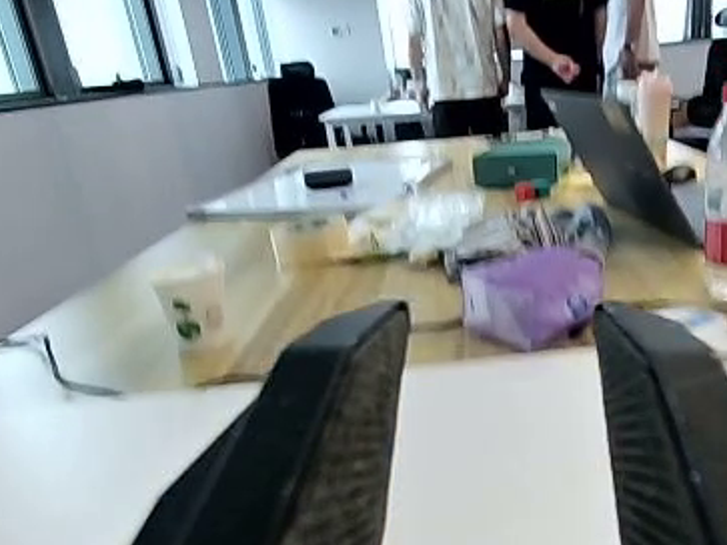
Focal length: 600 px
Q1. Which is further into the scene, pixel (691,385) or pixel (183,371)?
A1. Pixel (183,371)

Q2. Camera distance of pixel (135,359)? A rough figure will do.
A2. Approximately 707mm

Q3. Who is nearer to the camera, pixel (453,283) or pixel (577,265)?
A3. Pixel (577,265)

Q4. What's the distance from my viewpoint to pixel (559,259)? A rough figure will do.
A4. Approximately 617mm

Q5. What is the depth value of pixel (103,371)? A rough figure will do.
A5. Approximately 690mm

